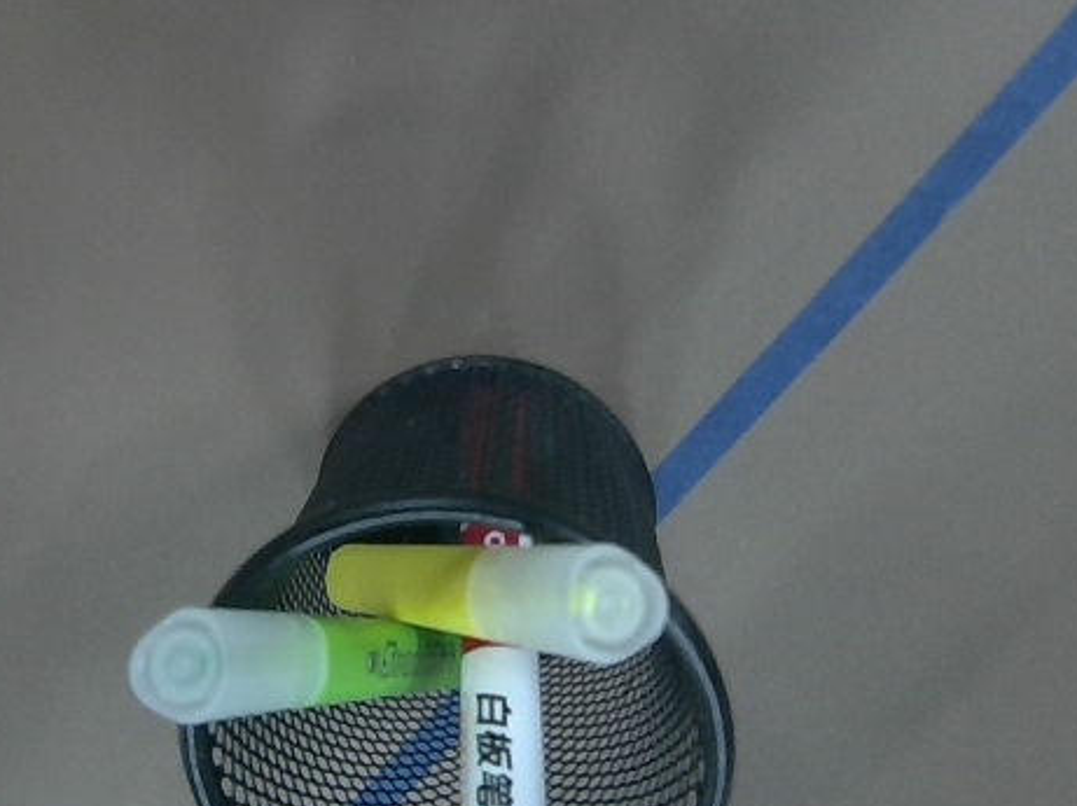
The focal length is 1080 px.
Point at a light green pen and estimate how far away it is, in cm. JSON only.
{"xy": [209, 666], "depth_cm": 15.1}
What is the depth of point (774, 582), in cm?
26.3
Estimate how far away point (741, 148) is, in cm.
23.3
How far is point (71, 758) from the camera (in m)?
0.30
